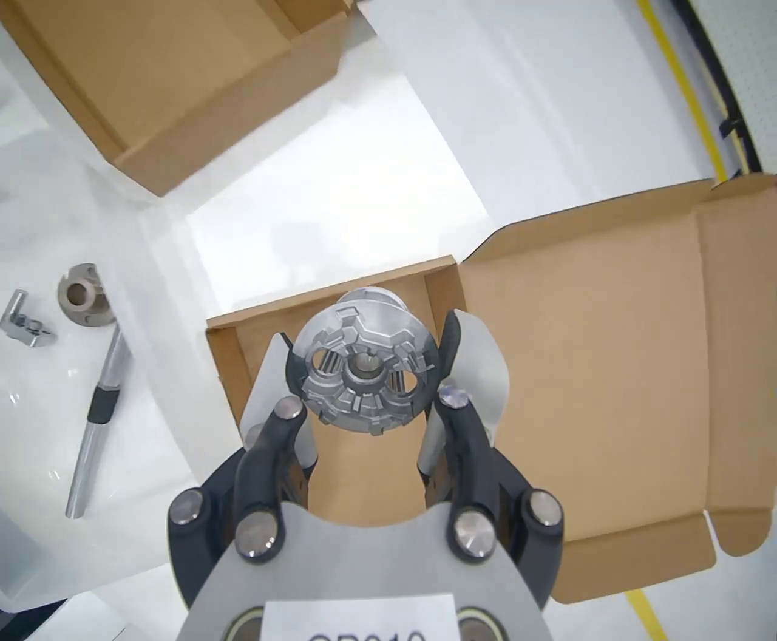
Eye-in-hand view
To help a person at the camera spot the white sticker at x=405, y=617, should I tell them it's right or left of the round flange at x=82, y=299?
right
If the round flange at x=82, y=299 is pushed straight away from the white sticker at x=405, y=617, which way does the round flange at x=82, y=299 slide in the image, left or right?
left
